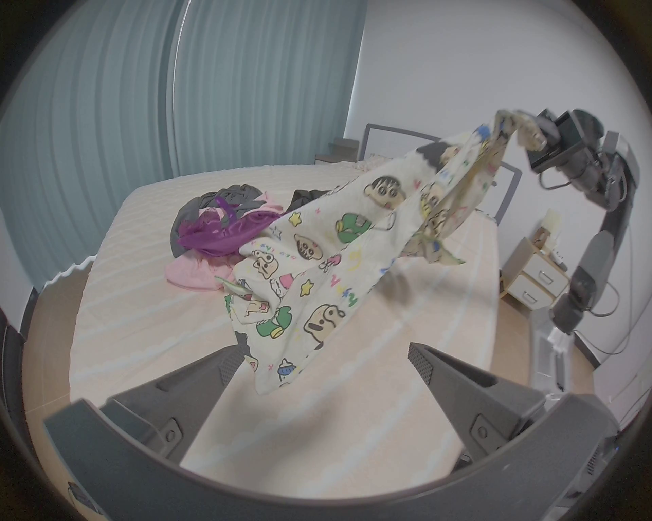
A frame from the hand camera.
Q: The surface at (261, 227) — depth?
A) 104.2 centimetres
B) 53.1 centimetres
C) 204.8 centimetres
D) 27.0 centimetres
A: D) 27.0 centimetres
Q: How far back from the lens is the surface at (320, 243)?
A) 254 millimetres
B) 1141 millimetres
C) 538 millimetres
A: A) 254 millimetres
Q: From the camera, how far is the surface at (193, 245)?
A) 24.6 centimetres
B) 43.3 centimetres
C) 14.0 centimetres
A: A) 24.6 centimetres
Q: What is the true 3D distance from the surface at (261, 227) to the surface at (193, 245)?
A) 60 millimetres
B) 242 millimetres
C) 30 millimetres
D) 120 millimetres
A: D) 120 millimetres
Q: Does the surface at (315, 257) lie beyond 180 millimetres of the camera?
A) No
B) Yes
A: B) Yes
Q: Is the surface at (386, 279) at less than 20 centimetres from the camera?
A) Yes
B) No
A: B) No
